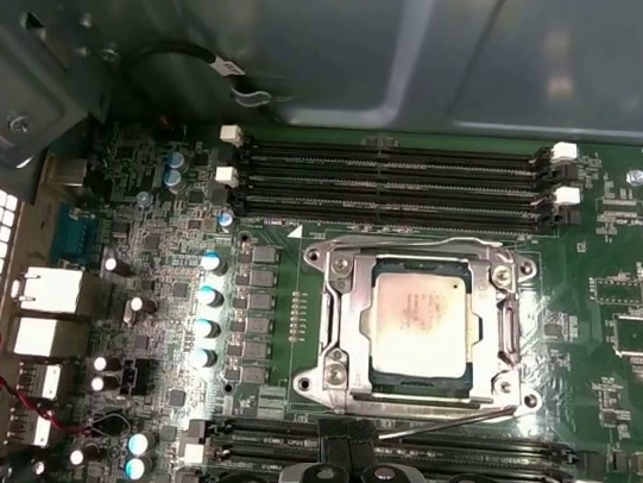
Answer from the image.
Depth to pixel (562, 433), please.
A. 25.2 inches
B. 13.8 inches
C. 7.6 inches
C. 7.6 inches
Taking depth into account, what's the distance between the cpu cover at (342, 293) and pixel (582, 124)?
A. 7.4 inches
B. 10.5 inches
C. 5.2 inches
C. 5.2 inches
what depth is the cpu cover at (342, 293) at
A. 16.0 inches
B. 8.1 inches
B. 8.1 inches
